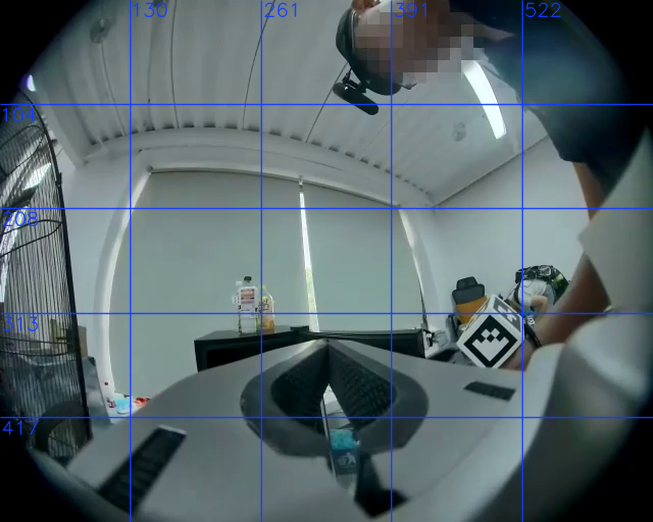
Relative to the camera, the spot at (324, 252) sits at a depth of one hundred fifty-six centimetres.
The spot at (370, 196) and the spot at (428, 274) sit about one hundred forty-six centimetres from each other.
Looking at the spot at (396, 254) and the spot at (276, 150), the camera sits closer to the spot at (276, 150).
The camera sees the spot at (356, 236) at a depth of one hundred eighty-one centimetres.
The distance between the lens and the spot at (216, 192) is one hundred twenty-five centimetres.
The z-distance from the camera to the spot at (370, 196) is two hundred eleven centimetres.
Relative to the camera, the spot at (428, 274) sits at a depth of two hundred two centimetres.
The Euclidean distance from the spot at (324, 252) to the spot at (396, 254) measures one hundred eleven centimetres.
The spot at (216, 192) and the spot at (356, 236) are one hundred fifty-nine centimetres apart.
